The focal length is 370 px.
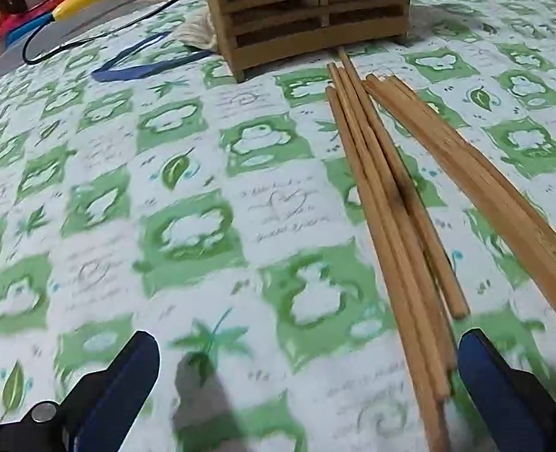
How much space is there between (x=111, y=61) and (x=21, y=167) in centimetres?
13.6

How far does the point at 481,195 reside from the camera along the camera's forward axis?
15.1 centimetres

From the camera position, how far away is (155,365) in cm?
11.2

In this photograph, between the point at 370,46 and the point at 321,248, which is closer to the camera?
the point at 321,248

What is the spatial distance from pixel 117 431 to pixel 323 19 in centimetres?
25.5

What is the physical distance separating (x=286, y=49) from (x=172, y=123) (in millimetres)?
93

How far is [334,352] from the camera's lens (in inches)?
4.79

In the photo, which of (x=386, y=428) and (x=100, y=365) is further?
(x=100, y=365)

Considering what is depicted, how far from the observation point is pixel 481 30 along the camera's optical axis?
0.850 ft

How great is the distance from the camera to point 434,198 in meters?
0.157

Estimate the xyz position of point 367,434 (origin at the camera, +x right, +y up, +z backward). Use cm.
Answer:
(2.8, -6.7, -10.3)

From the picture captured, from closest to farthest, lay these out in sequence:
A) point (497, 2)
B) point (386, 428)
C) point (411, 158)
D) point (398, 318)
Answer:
point (386, 428)
point (398, 318)
point (411, 158)
point (497, 2)

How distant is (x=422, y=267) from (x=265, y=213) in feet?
0.232

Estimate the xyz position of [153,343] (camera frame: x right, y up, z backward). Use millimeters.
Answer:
(-41, -38, -112)

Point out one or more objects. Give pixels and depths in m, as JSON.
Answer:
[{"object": "tablecloth", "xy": [200, 236], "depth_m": 0.160}]

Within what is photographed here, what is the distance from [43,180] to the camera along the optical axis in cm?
20.3

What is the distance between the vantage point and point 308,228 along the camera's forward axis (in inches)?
6.13

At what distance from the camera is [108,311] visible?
0.465ft
